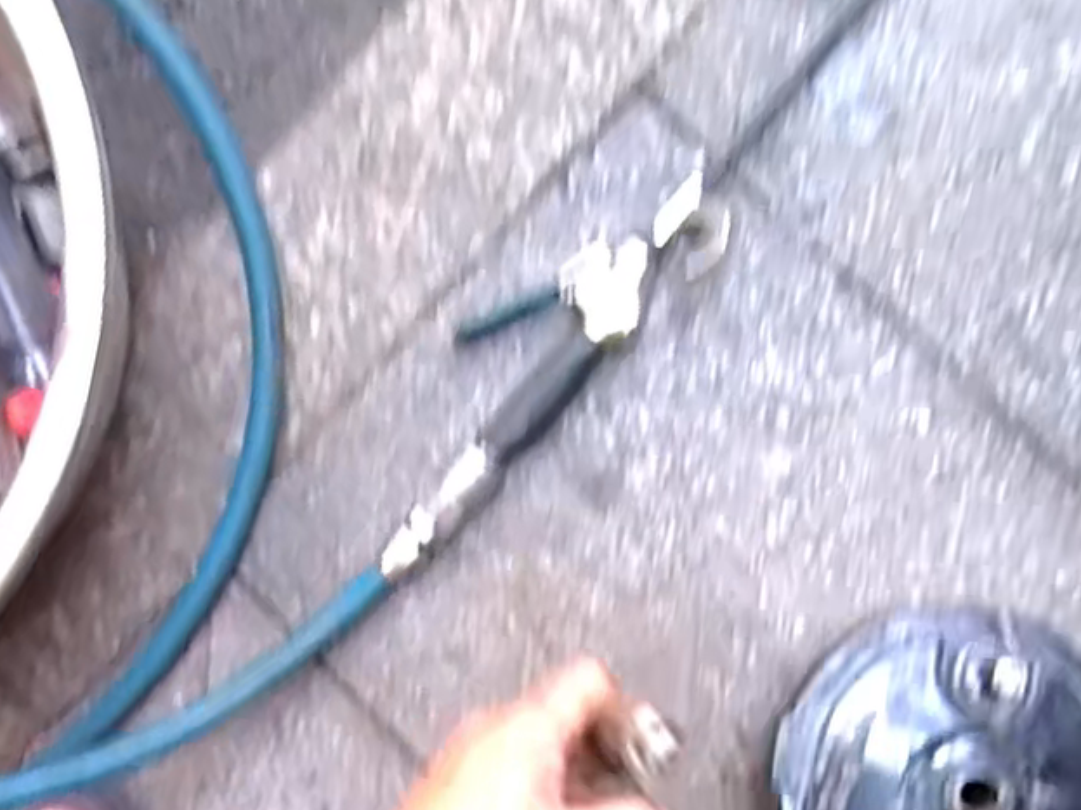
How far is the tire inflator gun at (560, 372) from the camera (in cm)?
52.8
